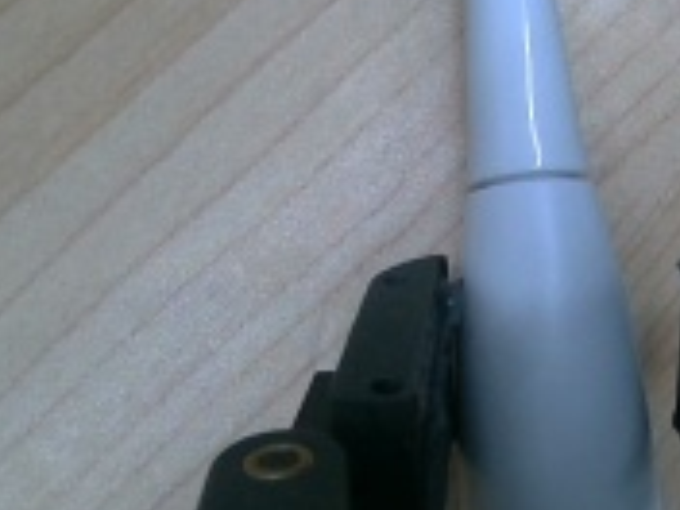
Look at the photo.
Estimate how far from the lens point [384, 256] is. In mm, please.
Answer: About 118 mm.
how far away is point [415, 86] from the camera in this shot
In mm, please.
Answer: About 120 mm.
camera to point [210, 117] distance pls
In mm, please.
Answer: About 122 mm.
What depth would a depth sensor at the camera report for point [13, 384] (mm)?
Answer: About 121 mm.
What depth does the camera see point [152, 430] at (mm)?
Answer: About 119 mm.
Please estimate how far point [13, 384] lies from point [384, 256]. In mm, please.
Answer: About 53 mm.
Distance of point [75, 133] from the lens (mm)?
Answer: About 124 mm.
